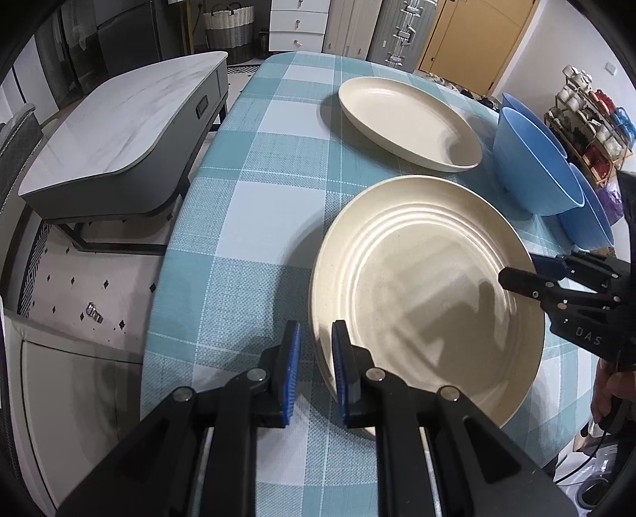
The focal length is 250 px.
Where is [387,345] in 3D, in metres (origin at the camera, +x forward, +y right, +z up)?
(0.140, 0.044, -0.050)

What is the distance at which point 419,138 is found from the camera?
0.256 m

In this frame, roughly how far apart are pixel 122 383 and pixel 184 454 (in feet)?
1.036

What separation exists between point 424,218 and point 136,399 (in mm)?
401

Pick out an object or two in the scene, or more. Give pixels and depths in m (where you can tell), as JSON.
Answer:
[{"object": "grey low cabinet", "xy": [119, 127]}, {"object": "others", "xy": [588, 222]}, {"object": "teal checked table", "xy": [247, 238], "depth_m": 0.169}, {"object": "ridged cream plate", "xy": [429, 298], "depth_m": 0.155}]

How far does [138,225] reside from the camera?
23.82 inches

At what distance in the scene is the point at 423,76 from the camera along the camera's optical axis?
128.9 cm

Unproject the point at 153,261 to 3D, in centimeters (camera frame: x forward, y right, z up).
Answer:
(57.7, -45.7, 0.7)

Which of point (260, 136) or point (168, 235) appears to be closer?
point (260, 136)

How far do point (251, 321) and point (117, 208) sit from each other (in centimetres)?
46.2

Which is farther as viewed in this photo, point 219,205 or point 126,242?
point 126,242

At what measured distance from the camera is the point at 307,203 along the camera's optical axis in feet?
0.617

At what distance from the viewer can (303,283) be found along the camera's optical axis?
6.34 inches

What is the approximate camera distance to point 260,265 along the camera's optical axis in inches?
6.40

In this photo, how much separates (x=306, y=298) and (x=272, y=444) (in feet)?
0.319

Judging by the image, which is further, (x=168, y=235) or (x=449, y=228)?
(x=168, y=235)

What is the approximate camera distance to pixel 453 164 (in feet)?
0.781

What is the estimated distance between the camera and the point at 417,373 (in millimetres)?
135
